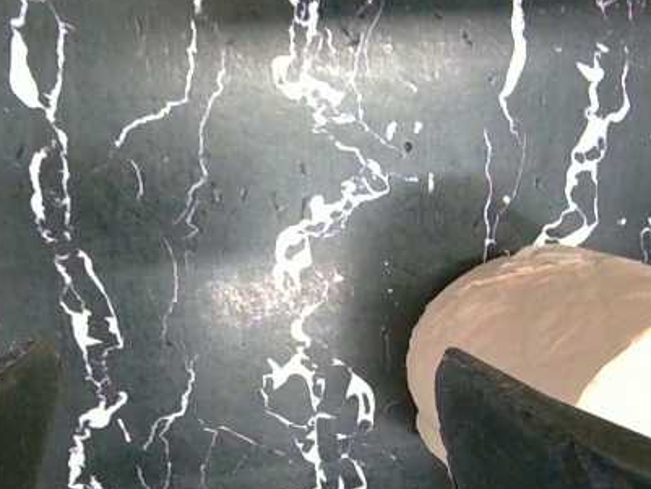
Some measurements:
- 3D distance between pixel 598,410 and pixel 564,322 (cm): 3.5
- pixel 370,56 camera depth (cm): 26.2
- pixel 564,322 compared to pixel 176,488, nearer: pixel 564,322
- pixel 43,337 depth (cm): 24.4
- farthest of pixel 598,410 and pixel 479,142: pixel 479,142
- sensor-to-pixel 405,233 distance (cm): 28.0
